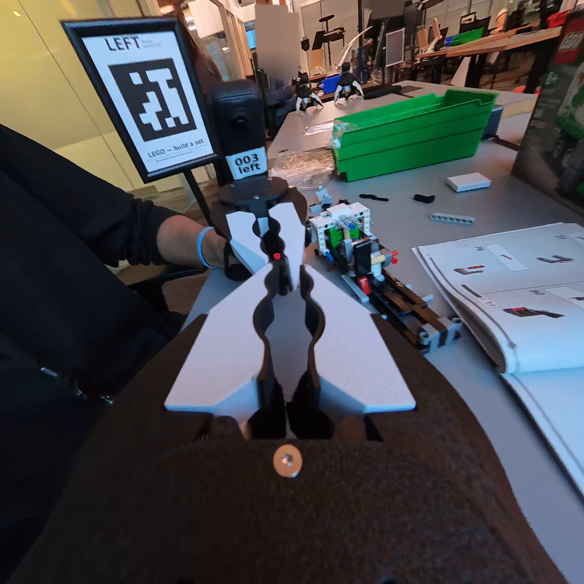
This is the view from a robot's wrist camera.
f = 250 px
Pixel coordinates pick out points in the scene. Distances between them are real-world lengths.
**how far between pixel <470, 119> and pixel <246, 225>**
0.530 m.

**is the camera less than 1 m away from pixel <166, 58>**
Yes.

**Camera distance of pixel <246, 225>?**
0.211 m.

